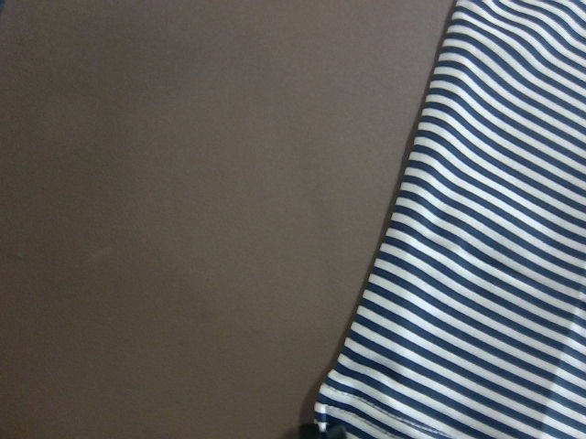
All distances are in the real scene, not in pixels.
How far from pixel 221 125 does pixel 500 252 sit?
0.121 metres

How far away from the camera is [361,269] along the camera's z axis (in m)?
0.164

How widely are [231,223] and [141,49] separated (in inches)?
2.98

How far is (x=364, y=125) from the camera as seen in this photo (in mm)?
170

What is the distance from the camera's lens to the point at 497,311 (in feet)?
0.543

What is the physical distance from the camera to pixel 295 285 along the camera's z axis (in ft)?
0.526

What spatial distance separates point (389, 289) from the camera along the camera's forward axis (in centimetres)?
16.1

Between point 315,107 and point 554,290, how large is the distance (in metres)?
0.120

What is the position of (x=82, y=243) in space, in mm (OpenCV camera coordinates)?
(-76, 8, 155)

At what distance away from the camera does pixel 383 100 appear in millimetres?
171

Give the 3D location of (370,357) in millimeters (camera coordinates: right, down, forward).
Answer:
(28, 50, 157)

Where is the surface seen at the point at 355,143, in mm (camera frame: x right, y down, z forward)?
(25, -31, 169)

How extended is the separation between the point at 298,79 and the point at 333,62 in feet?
0.053

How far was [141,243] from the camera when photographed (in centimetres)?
15.7

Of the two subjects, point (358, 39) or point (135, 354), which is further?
point (358, 39)

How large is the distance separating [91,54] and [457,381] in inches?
7.31

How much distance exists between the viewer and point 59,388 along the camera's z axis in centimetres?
14.9

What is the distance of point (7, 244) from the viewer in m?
0.152
